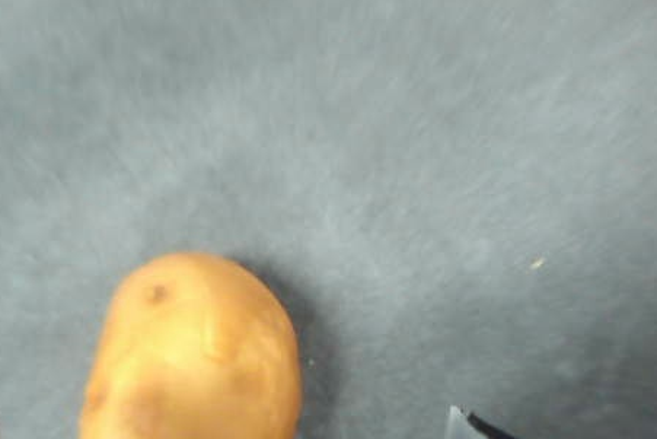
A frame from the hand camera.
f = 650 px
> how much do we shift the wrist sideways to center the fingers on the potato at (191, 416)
left by 0.4 in
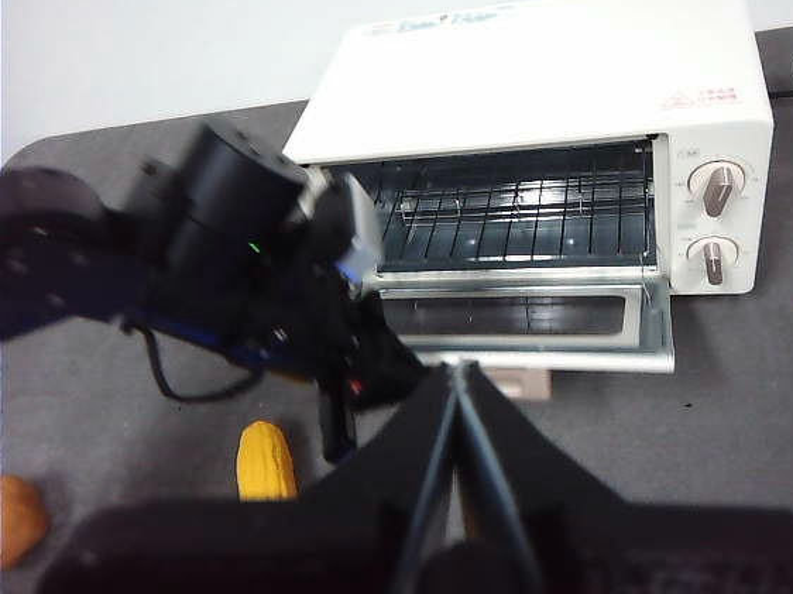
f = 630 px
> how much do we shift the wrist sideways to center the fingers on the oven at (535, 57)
right by 2.3 in
